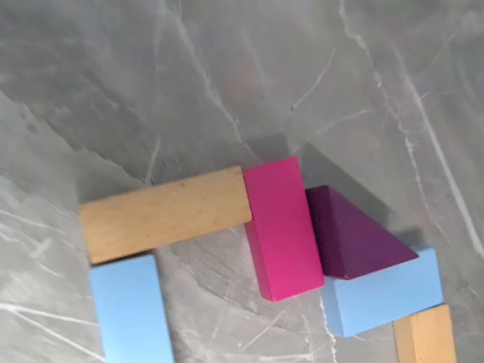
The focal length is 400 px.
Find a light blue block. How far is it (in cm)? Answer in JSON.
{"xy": [123, 281], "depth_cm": 17.3}
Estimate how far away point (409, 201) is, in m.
0.222
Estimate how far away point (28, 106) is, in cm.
17.7
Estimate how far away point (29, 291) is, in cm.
17.8
